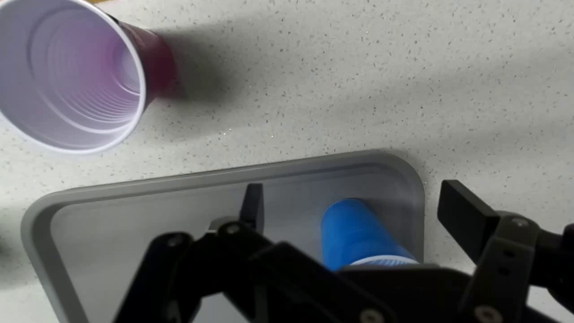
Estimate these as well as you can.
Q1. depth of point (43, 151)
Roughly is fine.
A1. The camera is 0.32 meters from point (43, 151).

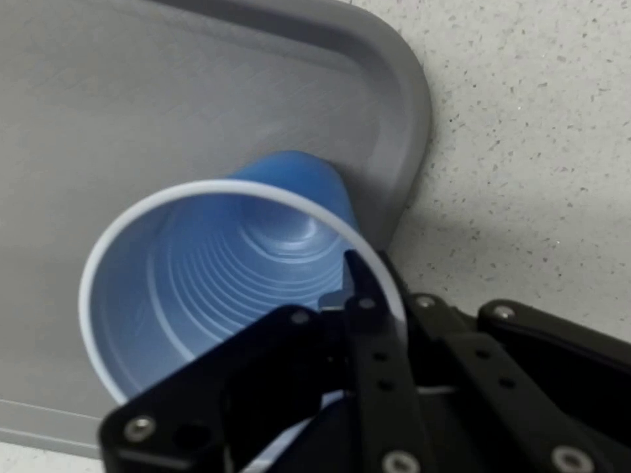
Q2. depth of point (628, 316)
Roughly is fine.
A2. The camera is 0.31 meters from point (628, 316).

